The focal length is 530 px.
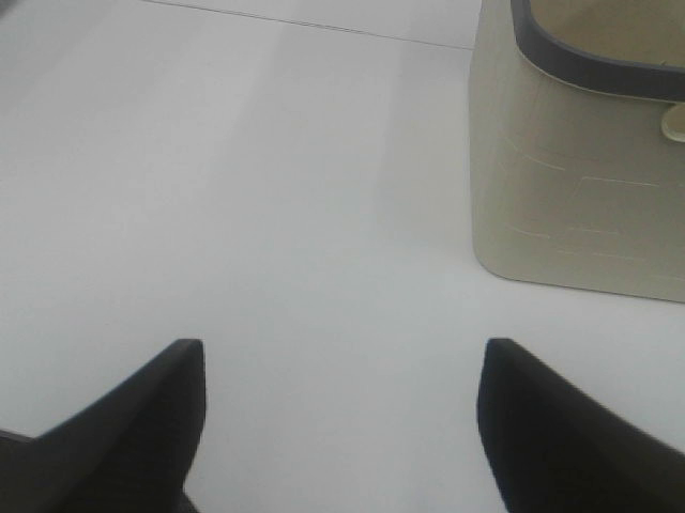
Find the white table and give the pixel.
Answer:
(268, 182)

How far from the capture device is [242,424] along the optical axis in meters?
0.356

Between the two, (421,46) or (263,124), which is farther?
(421,46)

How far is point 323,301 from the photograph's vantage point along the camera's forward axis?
0.422 metres

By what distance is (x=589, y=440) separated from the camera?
7.8 cm

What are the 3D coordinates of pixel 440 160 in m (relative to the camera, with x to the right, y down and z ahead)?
(0.098, -0.078, 0.538)

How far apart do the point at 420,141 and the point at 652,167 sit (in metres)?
0.263

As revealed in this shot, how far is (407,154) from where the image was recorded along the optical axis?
543 mm

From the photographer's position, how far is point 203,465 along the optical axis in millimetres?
339

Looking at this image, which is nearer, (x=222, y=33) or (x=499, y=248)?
(x=499, y=248)

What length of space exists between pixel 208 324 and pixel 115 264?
0.100 m

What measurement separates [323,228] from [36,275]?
0.764 ft

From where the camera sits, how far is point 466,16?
73.8 centimetres

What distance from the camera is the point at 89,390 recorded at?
36.7 cm

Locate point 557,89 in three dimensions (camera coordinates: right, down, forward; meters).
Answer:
(0.119, -0.083, 0.301)

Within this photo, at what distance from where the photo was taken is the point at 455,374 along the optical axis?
15.16 inches

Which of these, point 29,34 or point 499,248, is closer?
point 499,248

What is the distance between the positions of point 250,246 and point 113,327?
0.123 metres
